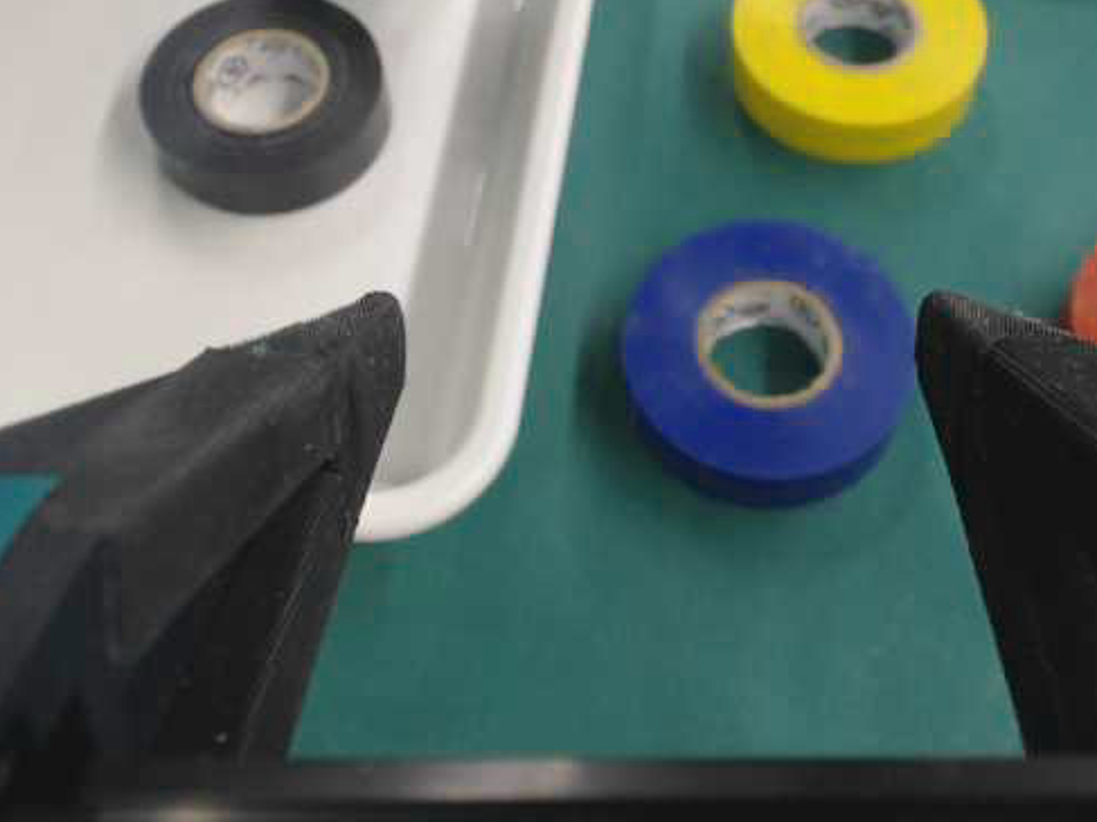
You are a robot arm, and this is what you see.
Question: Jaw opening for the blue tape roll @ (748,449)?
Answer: roughly 3 inches

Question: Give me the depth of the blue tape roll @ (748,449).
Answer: roughly 14 inches

